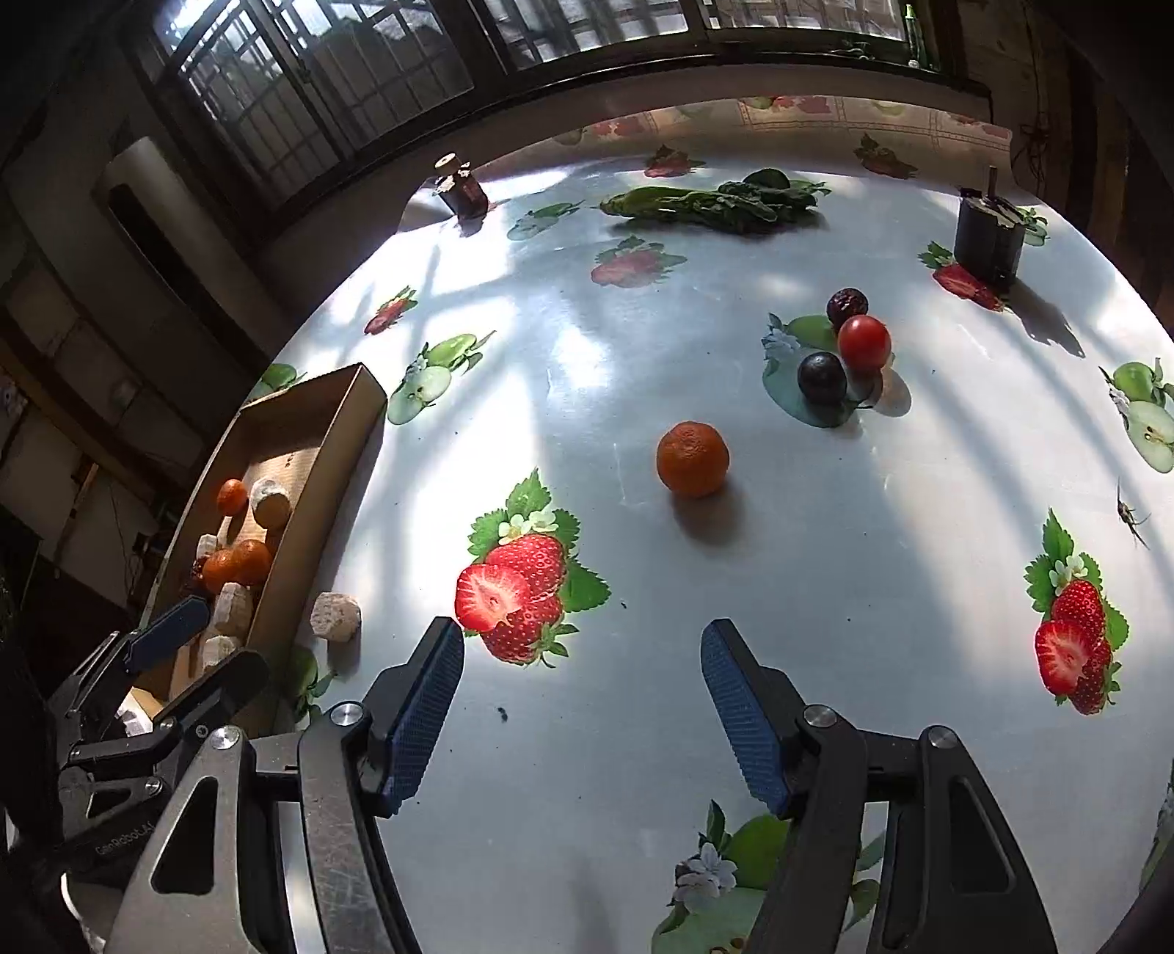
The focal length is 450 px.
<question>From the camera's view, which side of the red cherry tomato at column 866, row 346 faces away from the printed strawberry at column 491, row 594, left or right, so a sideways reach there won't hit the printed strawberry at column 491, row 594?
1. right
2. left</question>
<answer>1</answer>
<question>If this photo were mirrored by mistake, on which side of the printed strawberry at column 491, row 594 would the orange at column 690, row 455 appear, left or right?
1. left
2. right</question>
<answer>1</answer>
